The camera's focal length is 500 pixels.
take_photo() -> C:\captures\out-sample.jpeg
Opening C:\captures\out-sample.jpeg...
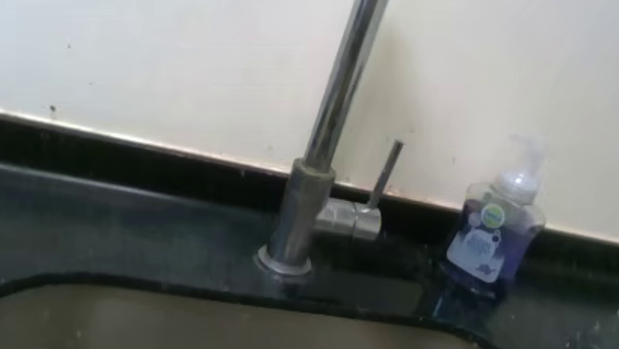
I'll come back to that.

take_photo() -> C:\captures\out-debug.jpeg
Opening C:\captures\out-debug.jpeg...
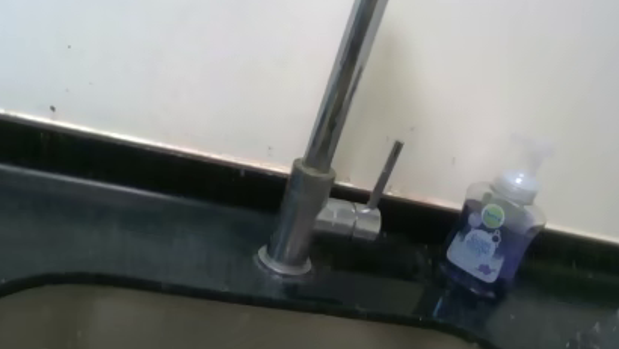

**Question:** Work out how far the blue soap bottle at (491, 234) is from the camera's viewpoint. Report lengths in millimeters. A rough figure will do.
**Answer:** 475 mm

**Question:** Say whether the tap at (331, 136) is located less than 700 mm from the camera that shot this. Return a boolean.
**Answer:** true

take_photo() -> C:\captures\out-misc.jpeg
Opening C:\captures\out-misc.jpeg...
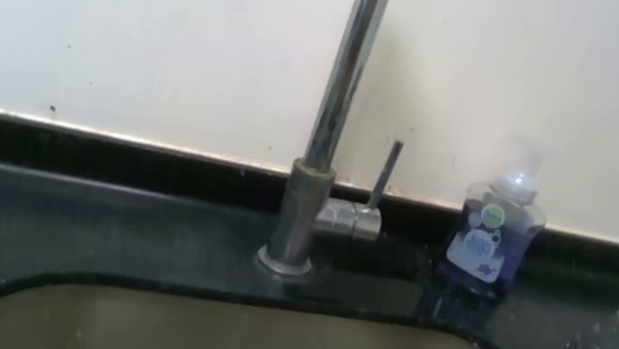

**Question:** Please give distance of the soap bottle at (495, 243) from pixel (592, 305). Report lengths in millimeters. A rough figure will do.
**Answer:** 159 mm

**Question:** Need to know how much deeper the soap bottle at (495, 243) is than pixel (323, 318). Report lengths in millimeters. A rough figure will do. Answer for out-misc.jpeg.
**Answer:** 98 mm

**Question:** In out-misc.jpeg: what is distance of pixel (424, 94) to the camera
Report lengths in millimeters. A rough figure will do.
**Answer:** 498 mm

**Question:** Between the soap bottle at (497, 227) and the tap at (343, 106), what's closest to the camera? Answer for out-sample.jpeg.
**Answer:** the tap

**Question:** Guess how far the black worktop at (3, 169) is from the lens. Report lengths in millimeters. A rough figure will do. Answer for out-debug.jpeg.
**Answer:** 438 mm

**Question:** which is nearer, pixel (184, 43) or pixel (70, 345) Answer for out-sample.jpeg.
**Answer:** pixel (70, 345)

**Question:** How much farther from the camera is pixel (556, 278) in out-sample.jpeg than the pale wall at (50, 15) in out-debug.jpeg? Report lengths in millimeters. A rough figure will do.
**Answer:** 137 mm

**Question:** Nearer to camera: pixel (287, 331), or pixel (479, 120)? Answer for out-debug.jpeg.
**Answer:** pixel (287, 331)

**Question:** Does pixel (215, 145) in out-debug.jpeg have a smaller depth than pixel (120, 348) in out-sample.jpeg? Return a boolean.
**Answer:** false

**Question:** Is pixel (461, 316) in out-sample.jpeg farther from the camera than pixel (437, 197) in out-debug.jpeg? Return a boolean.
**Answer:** false

